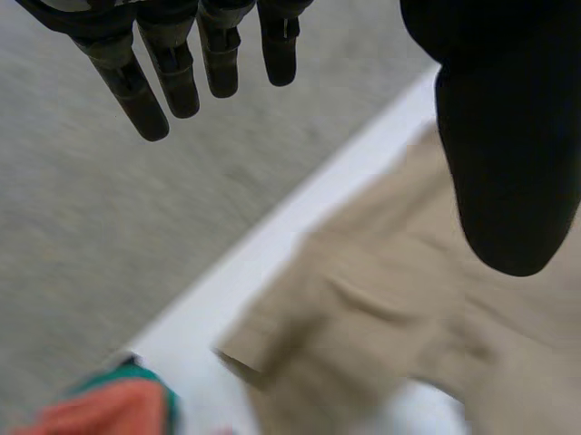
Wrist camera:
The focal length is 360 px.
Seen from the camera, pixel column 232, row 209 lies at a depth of 662 millimetres.
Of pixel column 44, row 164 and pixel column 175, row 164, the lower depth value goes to pixel column 44, row 164.
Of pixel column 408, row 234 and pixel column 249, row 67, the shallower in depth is pixel column 408, row 234.
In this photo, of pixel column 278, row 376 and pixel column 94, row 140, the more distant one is pixel column 94, row 140.
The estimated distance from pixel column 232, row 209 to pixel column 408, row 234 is 363 millimetres.
